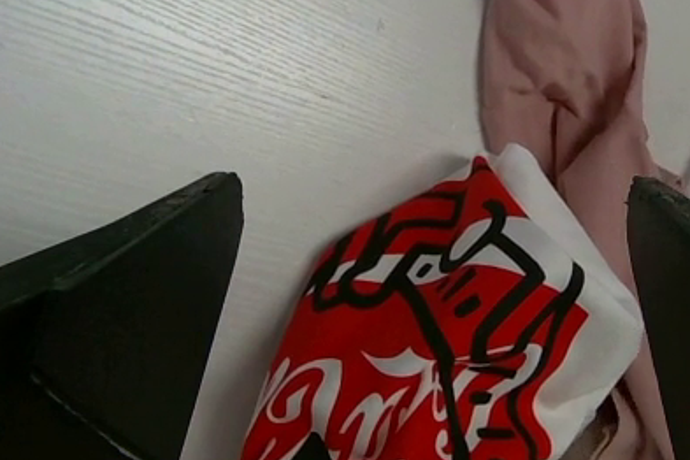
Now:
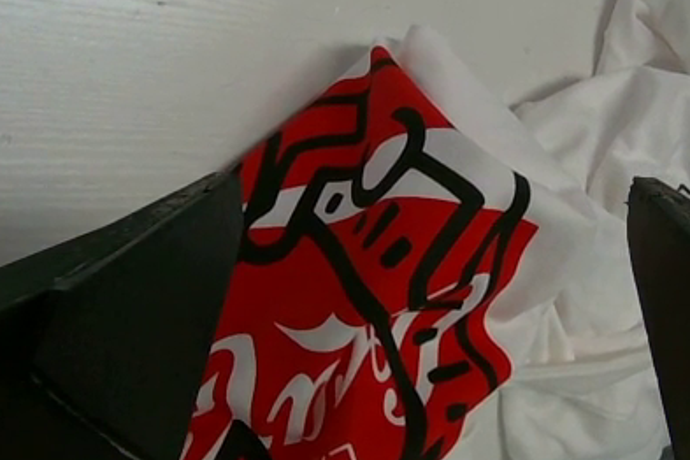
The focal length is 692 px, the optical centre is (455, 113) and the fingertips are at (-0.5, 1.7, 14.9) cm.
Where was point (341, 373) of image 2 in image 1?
[406, 405]
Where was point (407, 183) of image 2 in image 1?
[485, 254]
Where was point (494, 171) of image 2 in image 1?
[556, 255]
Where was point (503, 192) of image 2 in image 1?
[561, 274]
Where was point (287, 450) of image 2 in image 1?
out of view
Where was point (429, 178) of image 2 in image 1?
[503, 252]
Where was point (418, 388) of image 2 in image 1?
[467, 437]
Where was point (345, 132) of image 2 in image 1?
[442, 218]
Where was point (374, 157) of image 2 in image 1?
[462, 236]
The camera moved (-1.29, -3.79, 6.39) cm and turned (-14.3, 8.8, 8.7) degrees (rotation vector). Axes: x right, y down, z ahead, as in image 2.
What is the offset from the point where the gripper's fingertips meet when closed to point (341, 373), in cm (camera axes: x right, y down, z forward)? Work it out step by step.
Match in image 1: (406, 405)
Lens distortion: small
Without the rotation = (406, 405) rotated by (14.3, -8.8, -8.7) degrees = (335, 233)
Parallax in y = 233 - 373 = -140 px
Pixels from centre = 233 - 113 = 120 px
Depth = (focal length * move down - pixels from centre * move ahead) / parallax = (692 * (-3.79) - 120 * 6.39) / (-140) = (-2622.68 - 766.8) / (-140) = -3389.48 / (-140) = 24.2 cm
Right of the camera = (x - centre x) * depth / focal length = (341 - 455) * 24.2 / 692 = -4.0 cm
Down from the camera = (y - centre y) * depth / focal length = (373 - 113) * 24.2 / 692 = 9.1 cm
From the fingertips = (right, down, depth) - fingertips = (-4.0, 9.1, 24.2) - (-0.5, 1.7, 14.9) = (-3.5, 7.4, 9.3) cm
Is that point where the fingertips would close? no
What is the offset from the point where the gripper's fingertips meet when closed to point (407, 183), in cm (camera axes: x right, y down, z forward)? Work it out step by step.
Match in image 1: (485, 254)
Lens distortion: small
Without the rotation = (485, 254) rotated by (14.3, -8.8, -8.7) degrees = (386, 82)
Parallax in y = 82 - 183 = -101 px
Pixels from centre = 82 - 113 = -31 px
Depth = (focal length * move down - pixels from centre * move ahead) / parallax = (692 * (-3.79) - (-31) * 6.39) / (-101) = (-2622.68 - (-198.09)) / (-101) = -2424.59 / (-101) = 24.0 cm
Right of the camera = (x - centre x) * depth / focal length = (407 - 455) * 24.0 / 692 = -1.7 cm
Down from the camera = (y - centre y) * depth / focal length = (183 - 113) * 24.0 / 692 = 2.4 cm
From the fingertips = (right, down, depth) - fingertips = (-1.7, 2.4, 24.0) - (-0.5, 1.7, 14.9) = (-1.2, 0.7, 9.1) cm
Is that point where the fingertips would close? no
